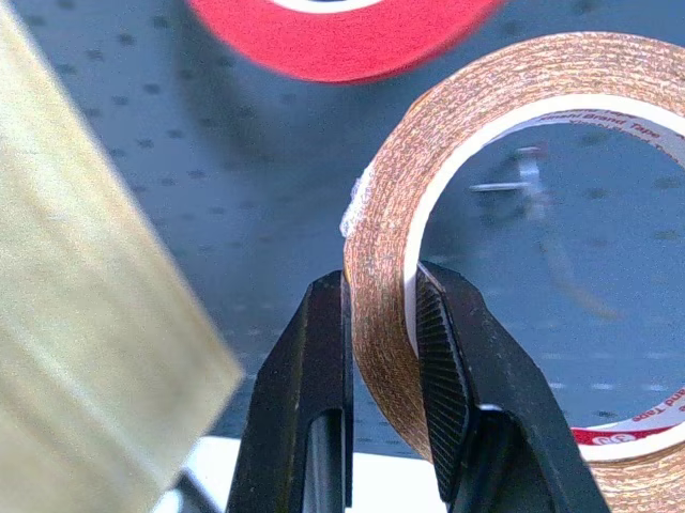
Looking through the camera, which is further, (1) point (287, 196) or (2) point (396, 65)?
(1) point (287, 196)

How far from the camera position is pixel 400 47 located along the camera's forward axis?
119 millimetres

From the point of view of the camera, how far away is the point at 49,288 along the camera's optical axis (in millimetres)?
233

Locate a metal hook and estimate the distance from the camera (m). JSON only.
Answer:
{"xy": [530, 182], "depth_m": 0.187}

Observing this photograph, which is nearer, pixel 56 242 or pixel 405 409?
pixel 405 409

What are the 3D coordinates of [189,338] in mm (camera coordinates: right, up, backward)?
(-113, -64, -320)

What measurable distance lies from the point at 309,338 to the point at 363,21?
0.306 ft

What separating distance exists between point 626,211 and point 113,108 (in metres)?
0.27

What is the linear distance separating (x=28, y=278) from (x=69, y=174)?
0.07 metres

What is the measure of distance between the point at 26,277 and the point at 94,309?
1.69 inches

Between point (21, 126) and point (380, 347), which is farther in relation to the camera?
point (21, 126)

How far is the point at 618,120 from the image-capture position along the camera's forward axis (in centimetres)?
9.8

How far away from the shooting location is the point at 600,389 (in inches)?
9.97

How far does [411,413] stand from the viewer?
0.10 m

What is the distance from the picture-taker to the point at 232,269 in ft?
0.95

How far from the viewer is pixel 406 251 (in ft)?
0.32

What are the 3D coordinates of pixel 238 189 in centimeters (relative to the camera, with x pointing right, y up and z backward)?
(-5.8, 3.8, -24.6)

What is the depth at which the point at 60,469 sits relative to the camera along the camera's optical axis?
0.23 m
